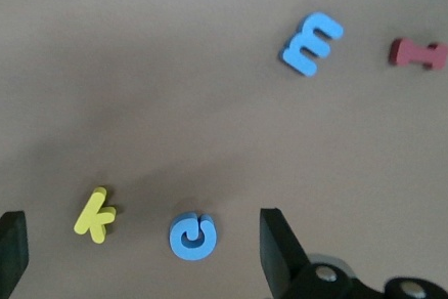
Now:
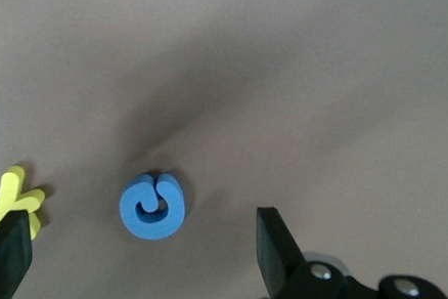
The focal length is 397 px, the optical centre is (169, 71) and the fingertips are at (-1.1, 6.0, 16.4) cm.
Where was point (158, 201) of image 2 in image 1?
[198, 233]
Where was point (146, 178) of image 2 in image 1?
[193, 216]
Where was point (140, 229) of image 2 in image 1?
[182, 252]
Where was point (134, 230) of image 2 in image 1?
[177, 252]
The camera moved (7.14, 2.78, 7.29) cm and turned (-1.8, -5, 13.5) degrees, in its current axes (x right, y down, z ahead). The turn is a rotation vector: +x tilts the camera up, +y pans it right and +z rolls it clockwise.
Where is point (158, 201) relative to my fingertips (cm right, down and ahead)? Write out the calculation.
Match in image 1: (198, 233)
Lens distortion: small
Corrected for the turn = (198, 233) rotated by (1.8, 5, -13.5) degrees = (268, 206)
Disparity in x = 268 − 158 = 110 px
Pixels from centre = 268 − 169 = 99 px
Depth = (focal length × move right − pixels from centre × move ahead) ÷ disparity = (397 × 7.14 − 99 × 7.29) ÷ 110 = (2834.58 − 721.71) ÷ 110 = 2112.87 ÷ 110 = 19.2 cm
Right of the camera = (x − centre x) × depth ÷ focal length = (158 − 169) × 19.2 ÷ 397 = -0.5 cm
Down from the camera = (y − centre y) × depth ÷ focal length = (201 − 71) × 19.2 ÷ 397 = 6.3 cm
Offset = (right, down, depth) − fingertips = (-0.5, 6.3, 19.2) − (-1.1, 6.0, 16.4) = (0.6, 0.3, 2.8) cm
Between the fingers? no
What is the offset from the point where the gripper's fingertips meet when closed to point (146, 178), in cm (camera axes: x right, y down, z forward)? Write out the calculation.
Match in image 1: (193, 216)
Lens distortion: small
Corrected for the turn = (193, 216) rotated by (1.8, 5, -13.5) degrees = (259, 190)
Disparity in x = 259 − 146 = 113 px
Pixels from centre = 259 − 169 = 90 px
Depth = (focal length × move right − pixels from centre × move ahead) ÷ disparity = (397 × 7.14 − 90 × 7.29) ÷ 113 = (2834.58 − 656.1) ÷ 113 = 2178.48 ÷ 113 = 19.3 cm
Right of the camera = (x − centre x) × depth ÷ focal length = (146 − 169) × 19.3 ÷ 397 = -1.1 cm
Down from the camera = (y − centre y) × depth ÷ focal length = (178 − 71) × 19.3 ÷ 397 = 5.2 cm
Offset = (right, down, depth) − fingertips = (-1.1, 5.2, 19.3) − (-1.1, 6.0, 16.4) = (0.0, -0.8, 2.9) cm
Between the fingers? no
